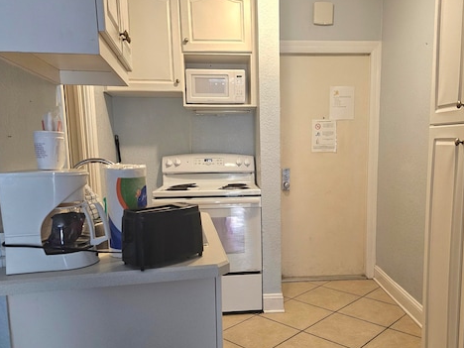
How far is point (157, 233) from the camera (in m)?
0.99
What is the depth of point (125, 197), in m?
1.08
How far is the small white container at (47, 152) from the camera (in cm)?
100.6
